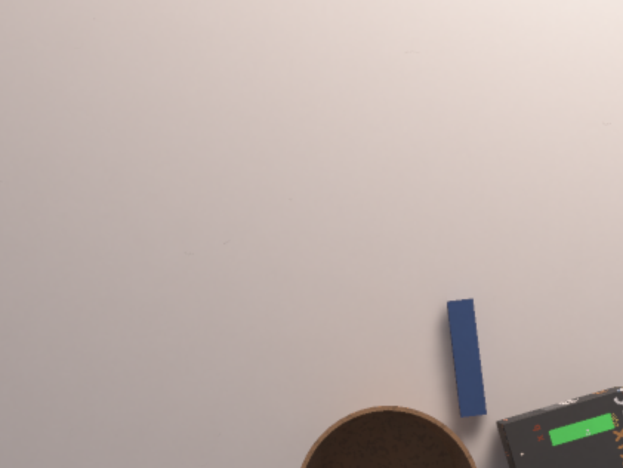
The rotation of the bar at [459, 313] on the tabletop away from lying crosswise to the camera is 84°.
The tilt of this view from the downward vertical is 9°.
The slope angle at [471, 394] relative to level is 0°.
